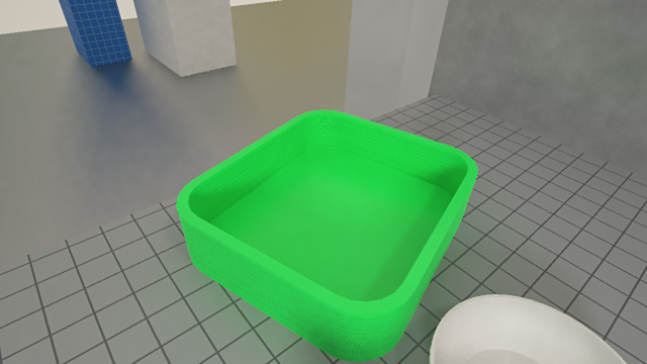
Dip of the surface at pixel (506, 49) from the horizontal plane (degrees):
90
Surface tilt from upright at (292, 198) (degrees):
90
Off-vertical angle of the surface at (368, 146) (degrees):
0
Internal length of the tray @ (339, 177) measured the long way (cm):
19
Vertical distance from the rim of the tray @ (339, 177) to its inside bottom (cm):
4
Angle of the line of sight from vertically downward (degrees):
53
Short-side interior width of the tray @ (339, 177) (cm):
16
